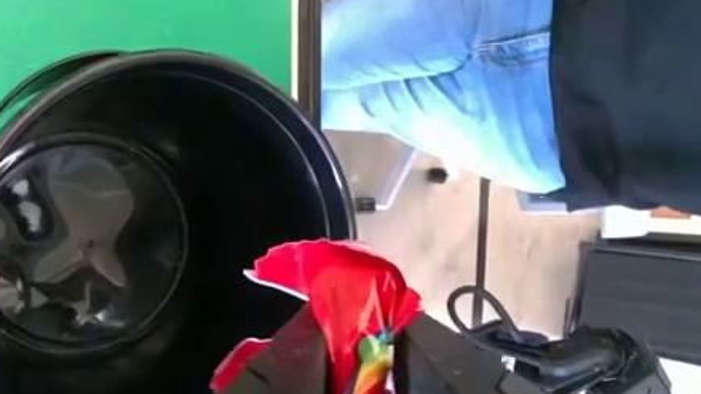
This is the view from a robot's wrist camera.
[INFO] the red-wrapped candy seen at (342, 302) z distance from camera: 0.089m
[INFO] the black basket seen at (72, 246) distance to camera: 0.243m
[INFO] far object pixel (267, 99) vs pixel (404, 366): pixel (267, 99)
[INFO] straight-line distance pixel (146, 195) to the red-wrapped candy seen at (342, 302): 0.209m
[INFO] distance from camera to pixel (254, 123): 0.210m
